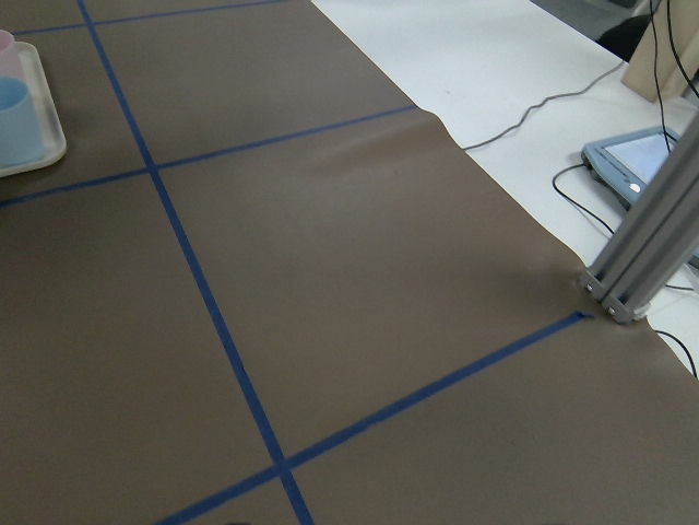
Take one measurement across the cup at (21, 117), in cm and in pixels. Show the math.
True span: about 9.2 cm
Edges: (21, 81), (21, 163)
Apparent span = 163 - 81 = 82 px
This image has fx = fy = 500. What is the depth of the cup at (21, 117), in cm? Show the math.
Distance from the camera = focal length * true span / apparent span = 500 * 9.2 / 82 = 56.1 cm
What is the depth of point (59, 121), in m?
0.65
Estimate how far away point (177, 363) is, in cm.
45.6
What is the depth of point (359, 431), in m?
0.43
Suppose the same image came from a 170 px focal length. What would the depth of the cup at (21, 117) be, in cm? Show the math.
Distance from the camera = focal length * true span / apparent span = 170 * 9.2 / 82 = 19.1 cm
